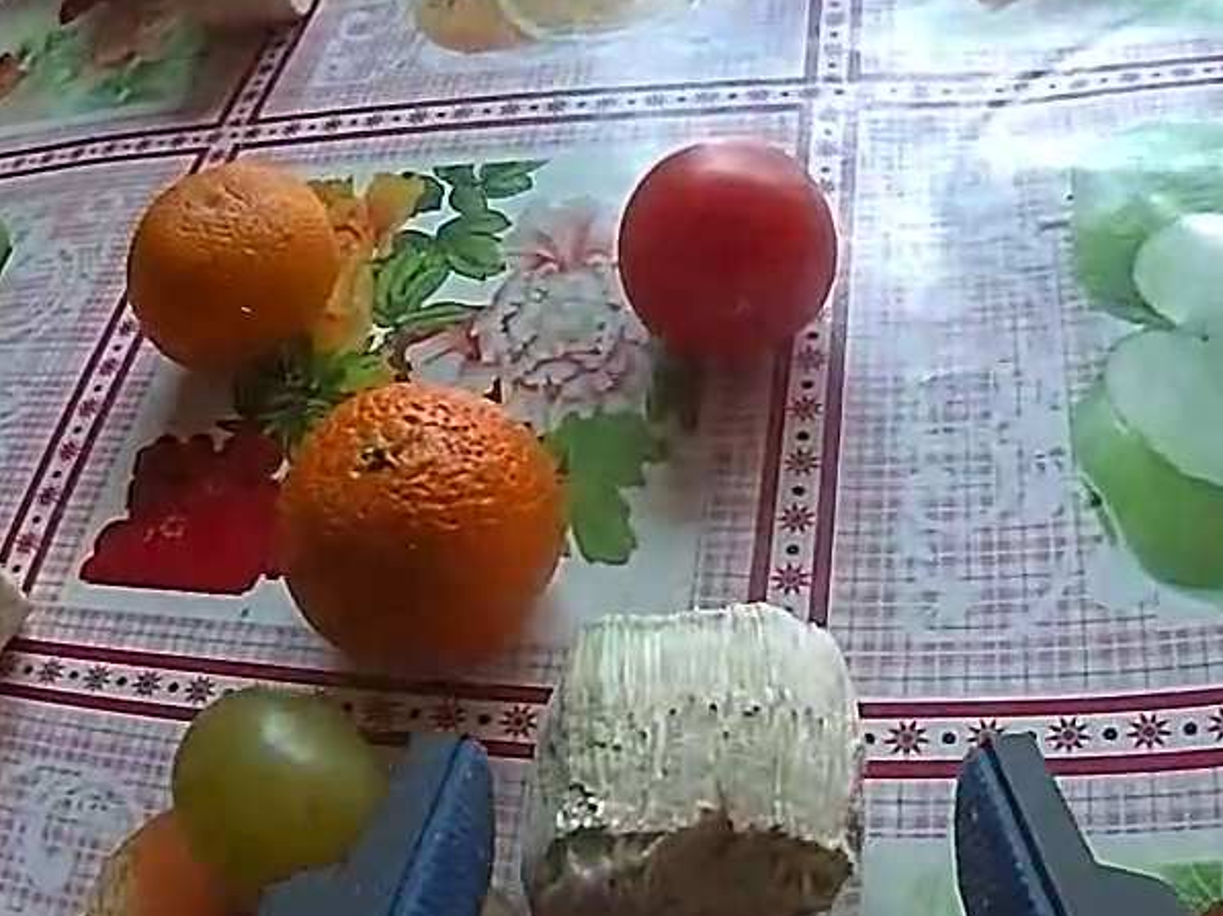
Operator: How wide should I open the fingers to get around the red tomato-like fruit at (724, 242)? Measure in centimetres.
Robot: 3.1cm
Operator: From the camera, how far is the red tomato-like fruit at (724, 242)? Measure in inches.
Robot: 6.7in
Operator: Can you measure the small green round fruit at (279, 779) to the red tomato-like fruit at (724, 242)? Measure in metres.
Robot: 0.091m
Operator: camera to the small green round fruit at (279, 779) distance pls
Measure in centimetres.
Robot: 12.9cm
